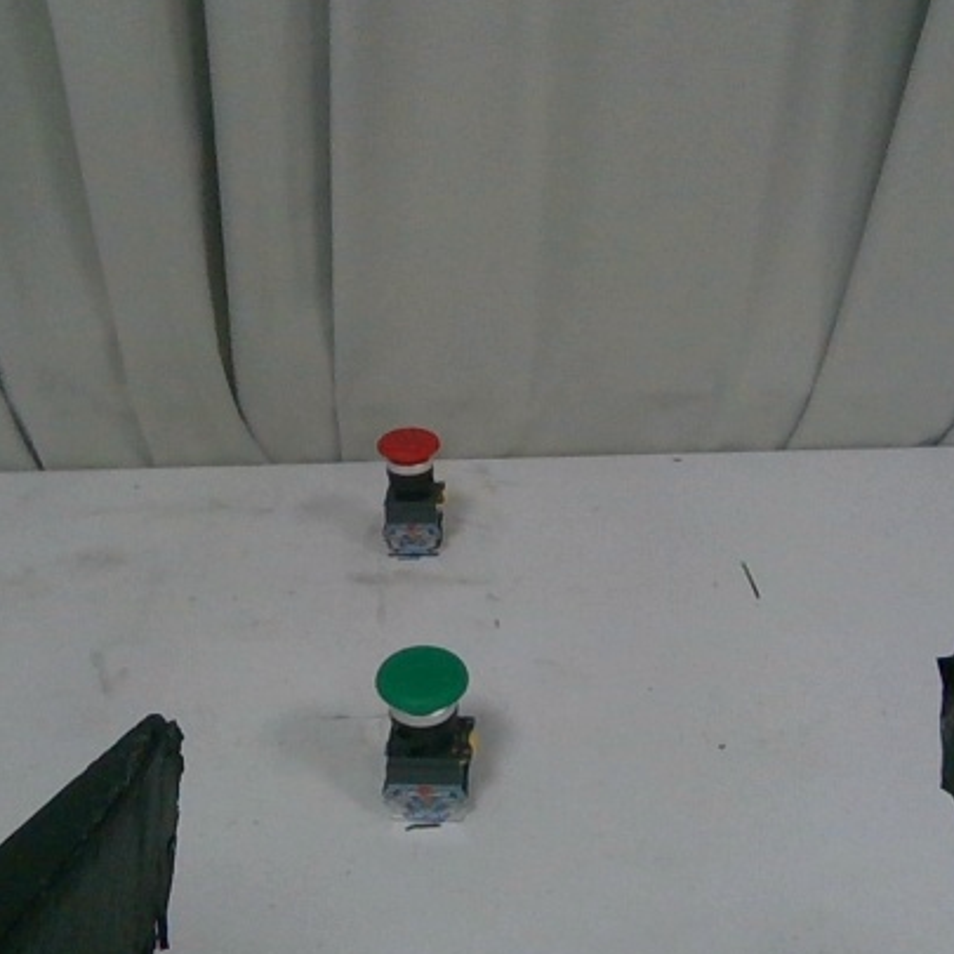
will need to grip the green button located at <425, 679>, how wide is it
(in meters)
About 0.037 meters.
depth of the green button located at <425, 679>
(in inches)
About 15.3 inches.
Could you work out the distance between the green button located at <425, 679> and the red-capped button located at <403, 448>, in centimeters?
About 21.1 centimeters.
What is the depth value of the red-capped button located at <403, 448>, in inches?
About 22.4 inches.
